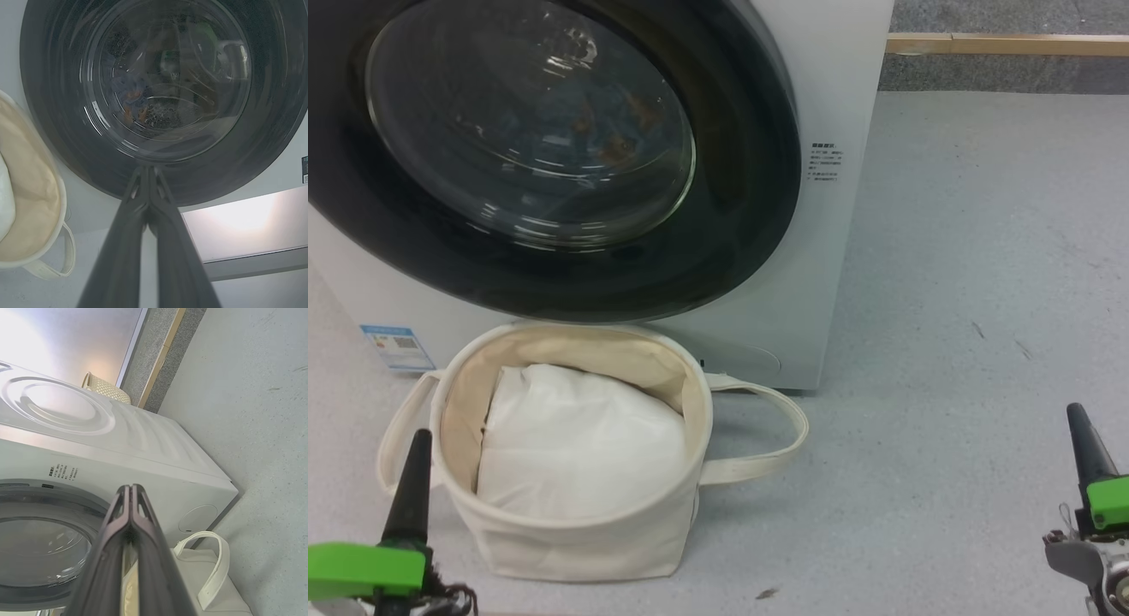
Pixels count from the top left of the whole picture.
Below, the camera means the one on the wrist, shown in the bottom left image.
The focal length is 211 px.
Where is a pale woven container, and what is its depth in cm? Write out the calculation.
Pixel: (107, 387)
Endpoints: (84, 379), (128, 395)
Span in the image = √((128 - 84)² + (395 - 379)²) = 47 px
Physical span ≈ 24.1 cm
Distance = focal length · physical span / span in the image = 211 · 24.1 / 47 = 108.2 cm
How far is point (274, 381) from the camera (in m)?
0.564
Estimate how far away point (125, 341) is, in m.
1.251
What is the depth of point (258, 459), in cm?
55.4
